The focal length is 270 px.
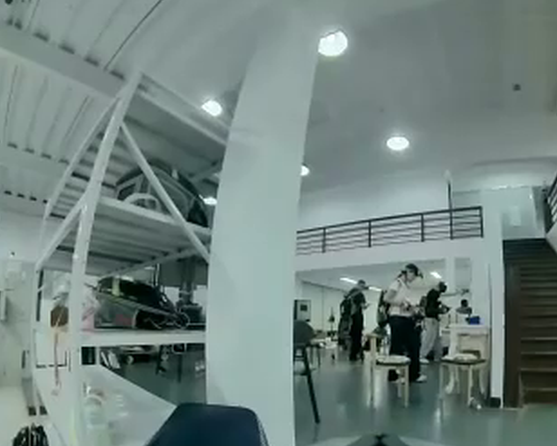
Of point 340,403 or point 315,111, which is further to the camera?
point 315,111

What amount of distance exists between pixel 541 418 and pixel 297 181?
240.0cm

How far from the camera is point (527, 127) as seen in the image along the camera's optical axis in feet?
14.76

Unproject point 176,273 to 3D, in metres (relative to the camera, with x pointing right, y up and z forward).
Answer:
(-2.483, -1.108, 6.861)

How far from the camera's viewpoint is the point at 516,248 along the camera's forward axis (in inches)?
157.95

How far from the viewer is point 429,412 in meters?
1.67

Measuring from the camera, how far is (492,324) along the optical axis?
185.6 cm

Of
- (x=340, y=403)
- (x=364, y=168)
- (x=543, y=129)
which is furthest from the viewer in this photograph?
(x=364, y=168)

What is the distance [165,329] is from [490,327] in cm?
263.4

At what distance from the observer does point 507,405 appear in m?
1.39

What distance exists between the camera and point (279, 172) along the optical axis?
3.930ft

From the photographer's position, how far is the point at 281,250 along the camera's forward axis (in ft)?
3.68

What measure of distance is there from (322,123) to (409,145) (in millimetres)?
2122

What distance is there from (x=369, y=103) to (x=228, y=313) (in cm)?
580.5

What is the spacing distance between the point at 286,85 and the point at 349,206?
6.33 meters

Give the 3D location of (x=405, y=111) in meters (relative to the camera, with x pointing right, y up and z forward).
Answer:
(2.495, 2.533, 5.509)

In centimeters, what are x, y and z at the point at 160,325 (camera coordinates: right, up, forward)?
(-61.8, -47.3, 136.7)

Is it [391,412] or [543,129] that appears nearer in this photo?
[391,412]

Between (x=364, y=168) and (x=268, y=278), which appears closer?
(x=268, y=278)

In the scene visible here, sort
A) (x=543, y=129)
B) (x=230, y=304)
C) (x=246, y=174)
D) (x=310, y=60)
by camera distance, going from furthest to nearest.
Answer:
(x=543, y=129), (x=310, y=60), (x=246, y=174), (x=230, y=304)

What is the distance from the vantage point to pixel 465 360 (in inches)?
71.56

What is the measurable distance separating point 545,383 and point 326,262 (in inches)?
221.63

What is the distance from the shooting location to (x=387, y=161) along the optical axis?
7022 mm
